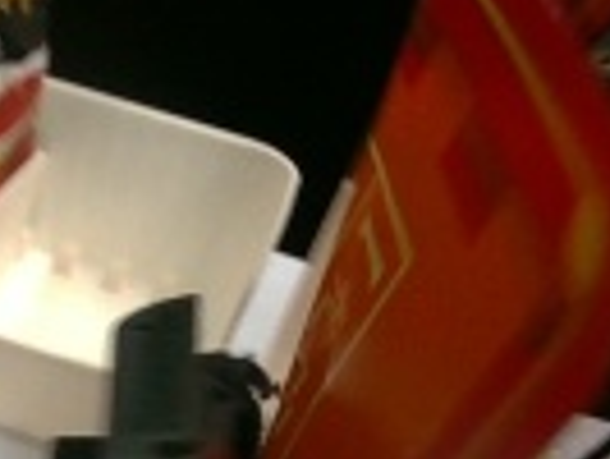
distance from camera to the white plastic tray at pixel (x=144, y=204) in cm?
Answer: 45.9
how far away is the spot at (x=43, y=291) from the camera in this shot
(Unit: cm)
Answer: 46.1
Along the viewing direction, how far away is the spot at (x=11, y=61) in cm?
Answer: 40.7
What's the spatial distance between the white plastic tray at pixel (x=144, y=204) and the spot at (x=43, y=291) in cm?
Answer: 6.4
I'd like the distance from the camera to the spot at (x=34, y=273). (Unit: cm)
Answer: 46.7
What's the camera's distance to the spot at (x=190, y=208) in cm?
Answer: 45.7
